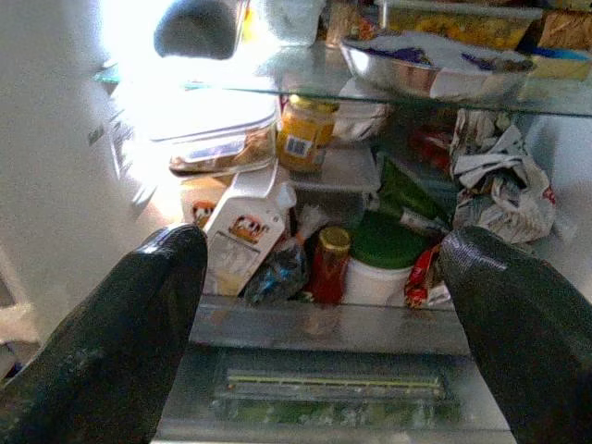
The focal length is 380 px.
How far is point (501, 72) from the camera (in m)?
0.276
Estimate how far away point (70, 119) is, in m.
0.280
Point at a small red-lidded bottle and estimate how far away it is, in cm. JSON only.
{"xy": [329, 265], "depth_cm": 43.5}
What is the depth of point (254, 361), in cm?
50.7
